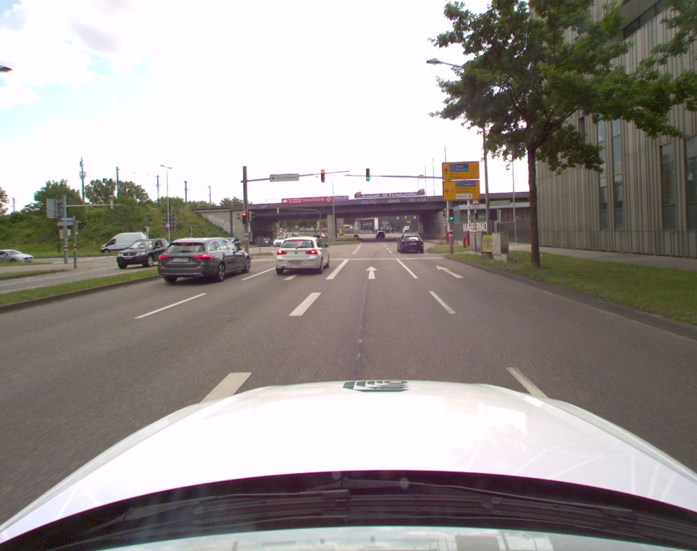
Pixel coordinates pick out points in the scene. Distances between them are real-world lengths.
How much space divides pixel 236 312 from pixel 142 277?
741 cm

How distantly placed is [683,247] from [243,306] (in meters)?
17.4

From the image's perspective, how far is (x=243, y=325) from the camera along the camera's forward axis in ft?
22.5

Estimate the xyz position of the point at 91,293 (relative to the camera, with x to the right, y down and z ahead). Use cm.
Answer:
(-677, 43, 1093)

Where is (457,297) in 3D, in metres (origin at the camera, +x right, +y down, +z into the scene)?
(2.56, 0.49, 9.17)

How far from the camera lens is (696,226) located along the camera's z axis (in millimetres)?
14571

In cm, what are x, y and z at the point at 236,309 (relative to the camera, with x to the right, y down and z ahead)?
(-229, 65, 835)

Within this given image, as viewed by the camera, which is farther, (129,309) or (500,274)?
(500,274)

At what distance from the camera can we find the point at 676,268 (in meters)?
11.5

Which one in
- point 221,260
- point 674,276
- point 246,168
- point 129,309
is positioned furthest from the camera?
point 246,168

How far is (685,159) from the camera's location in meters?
14.6

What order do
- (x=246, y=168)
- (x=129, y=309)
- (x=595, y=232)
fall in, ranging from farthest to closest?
1. (x=246, y=168)
2. (x=595, y=232)
3. (x=129, y=309)

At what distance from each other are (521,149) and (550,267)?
4583 millimetres

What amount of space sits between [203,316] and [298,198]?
6229 centimetres

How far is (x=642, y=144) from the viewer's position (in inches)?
669

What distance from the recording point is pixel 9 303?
348 inches

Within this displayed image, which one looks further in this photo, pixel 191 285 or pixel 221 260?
pixel 221 260

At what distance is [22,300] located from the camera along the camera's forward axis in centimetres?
911

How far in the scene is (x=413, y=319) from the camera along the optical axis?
700cm

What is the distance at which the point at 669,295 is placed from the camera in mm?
7654

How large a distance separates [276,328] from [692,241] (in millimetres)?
17072

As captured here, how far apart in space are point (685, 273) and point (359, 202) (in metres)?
57.6

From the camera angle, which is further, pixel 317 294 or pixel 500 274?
pixel 500 274
